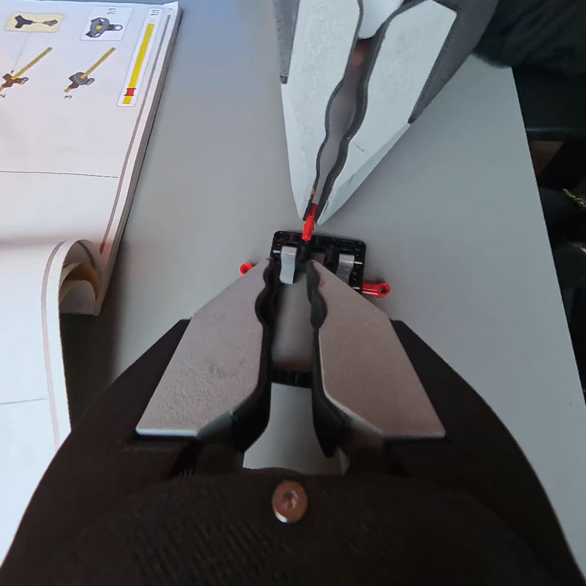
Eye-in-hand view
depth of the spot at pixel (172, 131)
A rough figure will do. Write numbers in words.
twenty-two centimetres

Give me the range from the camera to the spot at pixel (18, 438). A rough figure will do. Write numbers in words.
thirteen centimetres

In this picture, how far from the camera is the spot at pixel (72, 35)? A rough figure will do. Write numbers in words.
twenty-five centimetres

